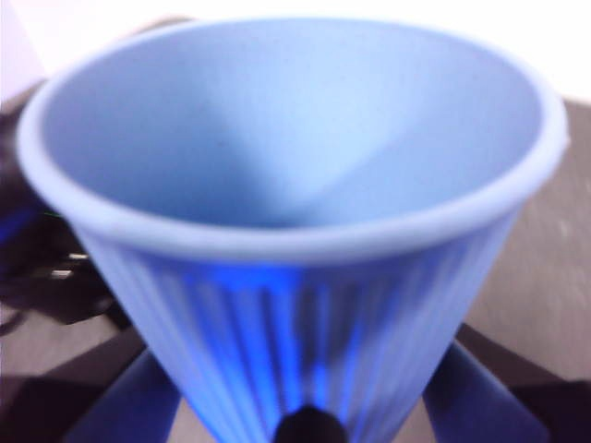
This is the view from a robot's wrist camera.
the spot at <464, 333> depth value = 9 centimeters
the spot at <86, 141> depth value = 8 centimeters
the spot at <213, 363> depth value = 6 centimeters
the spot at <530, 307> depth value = 40 centimeters
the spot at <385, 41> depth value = 10 centimeters
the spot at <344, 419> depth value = 8 centimeters
